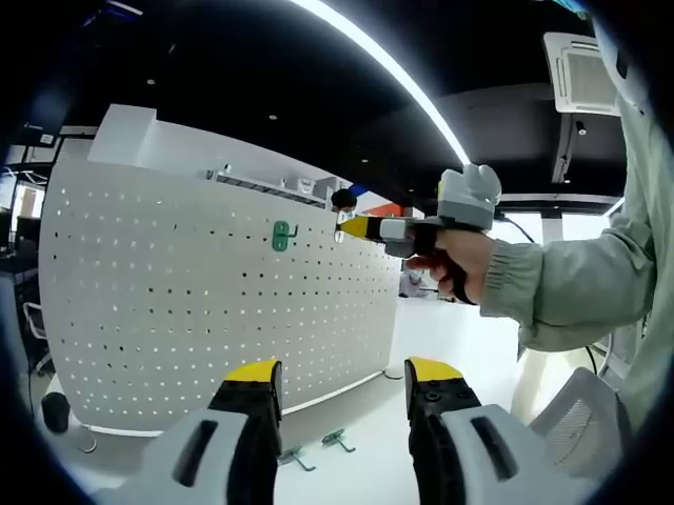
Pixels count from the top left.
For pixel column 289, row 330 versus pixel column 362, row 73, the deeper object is pixel column 362, row 73.
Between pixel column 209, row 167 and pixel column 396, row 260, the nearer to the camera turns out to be pixel column 396, row 260.
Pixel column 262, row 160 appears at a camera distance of 2.72 m.
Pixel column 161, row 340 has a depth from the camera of 0.19 m.
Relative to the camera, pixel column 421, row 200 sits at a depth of 4.87 m.
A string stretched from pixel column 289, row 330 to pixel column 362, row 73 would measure 2.33 m.
